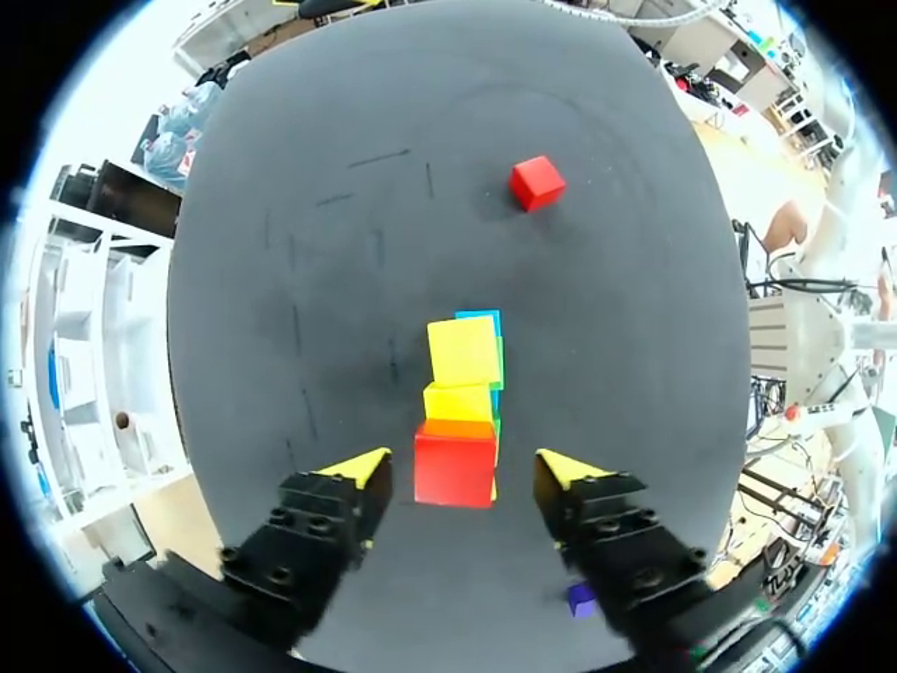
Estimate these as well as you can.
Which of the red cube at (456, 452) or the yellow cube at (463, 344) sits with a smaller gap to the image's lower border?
the red cube

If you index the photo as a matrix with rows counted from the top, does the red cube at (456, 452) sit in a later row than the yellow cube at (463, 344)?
yes

